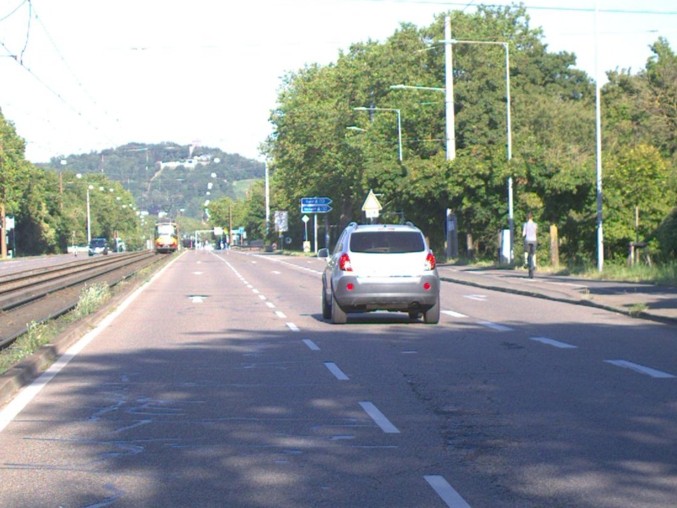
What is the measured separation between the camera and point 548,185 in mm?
74917

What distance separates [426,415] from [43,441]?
379 cm

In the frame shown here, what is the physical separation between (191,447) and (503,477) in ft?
9.12

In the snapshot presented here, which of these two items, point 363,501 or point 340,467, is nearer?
point 363,501

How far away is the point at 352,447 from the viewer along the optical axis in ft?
51.7

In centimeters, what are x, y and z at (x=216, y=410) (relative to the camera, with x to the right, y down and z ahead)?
(-109, 139, 1899)

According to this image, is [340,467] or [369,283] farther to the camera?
[369,283]

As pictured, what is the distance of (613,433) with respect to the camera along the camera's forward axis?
16.7 m

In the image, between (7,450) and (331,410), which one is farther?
(331,410)

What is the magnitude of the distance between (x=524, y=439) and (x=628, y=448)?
1.13 m

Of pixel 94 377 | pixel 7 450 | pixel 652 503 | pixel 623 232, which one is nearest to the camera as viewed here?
pixel 652 503

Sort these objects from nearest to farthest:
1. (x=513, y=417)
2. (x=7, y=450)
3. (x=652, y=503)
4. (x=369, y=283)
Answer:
(x=652, y=503) < (x=7, y=450) < (x=513, y=417) < (x=369, y=283)

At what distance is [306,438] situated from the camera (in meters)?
16.4

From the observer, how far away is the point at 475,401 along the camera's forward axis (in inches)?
785

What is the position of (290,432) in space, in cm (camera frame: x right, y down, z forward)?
(-38, 140, 1696)

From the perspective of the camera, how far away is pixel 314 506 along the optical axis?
12262 mm

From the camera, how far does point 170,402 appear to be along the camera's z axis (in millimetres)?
19774

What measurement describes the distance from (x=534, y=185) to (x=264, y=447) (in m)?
58.1

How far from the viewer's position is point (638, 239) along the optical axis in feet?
238

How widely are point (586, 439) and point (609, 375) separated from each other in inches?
283

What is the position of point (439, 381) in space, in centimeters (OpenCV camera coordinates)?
(105, 132, 2247)

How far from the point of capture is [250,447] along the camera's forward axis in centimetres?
1573

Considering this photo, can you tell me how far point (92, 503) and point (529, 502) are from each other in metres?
2.57
